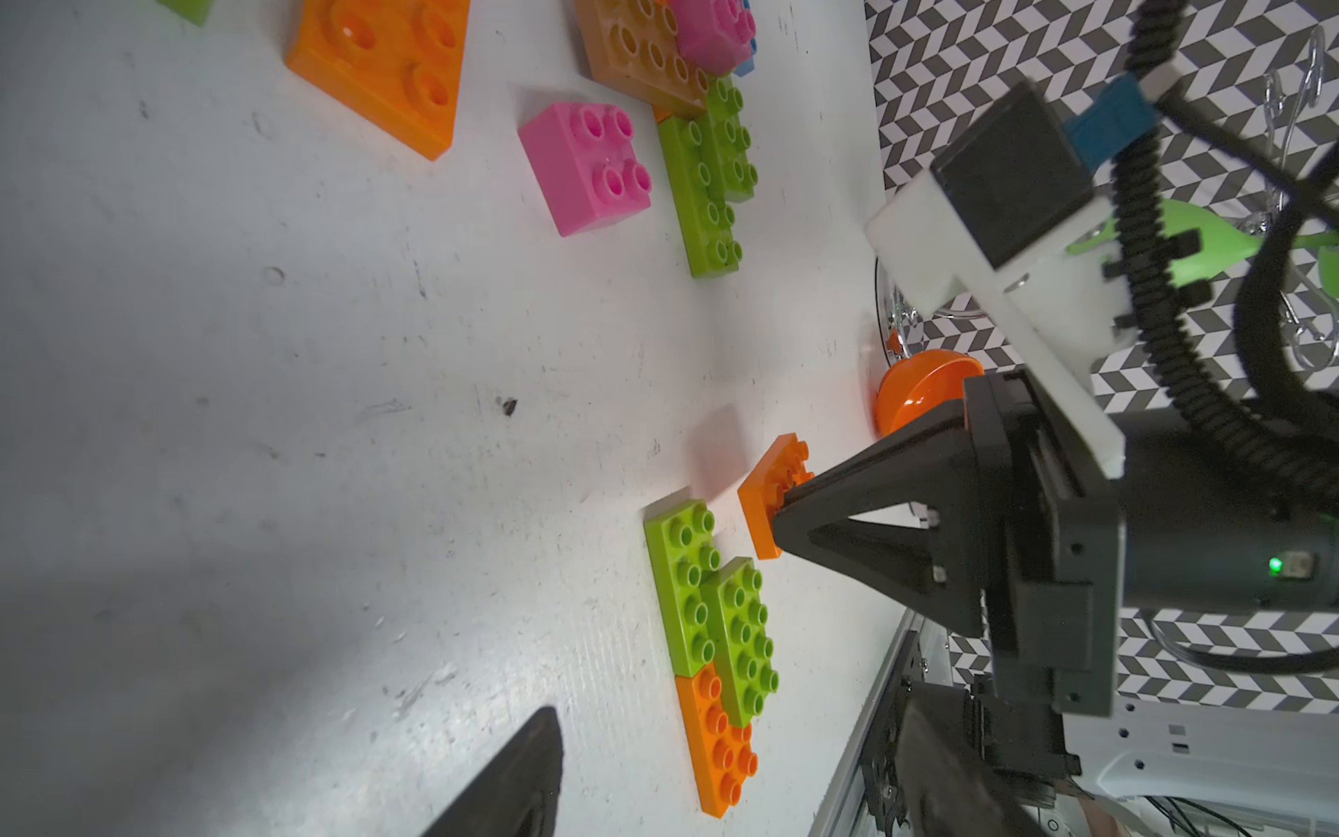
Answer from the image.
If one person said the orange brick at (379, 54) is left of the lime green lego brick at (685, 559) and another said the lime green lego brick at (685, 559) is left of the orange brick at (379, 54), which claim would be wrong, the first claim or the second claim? the second claim
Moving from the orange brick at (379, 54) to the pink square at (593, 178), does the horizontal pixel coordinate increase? yes
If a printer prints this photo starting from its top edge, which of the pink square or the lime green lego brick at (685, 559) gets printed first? the pink square
